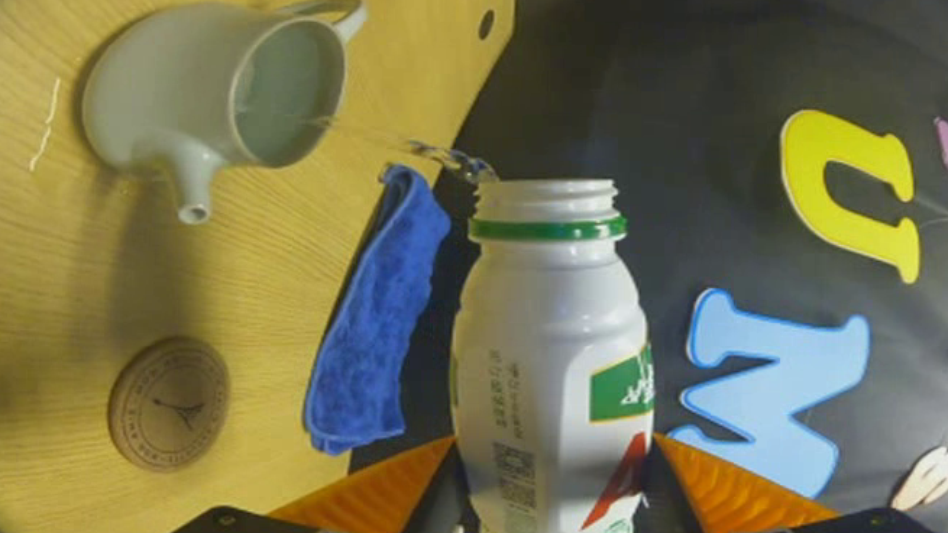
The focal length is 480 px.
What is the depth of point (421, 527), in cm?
9.3
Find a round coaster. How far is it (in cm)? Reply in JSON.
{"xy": [172, 383], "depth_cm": 16.4}
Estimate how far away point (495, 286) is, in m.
0.11
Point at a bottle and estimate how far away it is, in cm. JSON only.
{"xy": [552, 354], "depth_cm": 10.5}
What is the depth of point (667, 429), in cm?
49.3
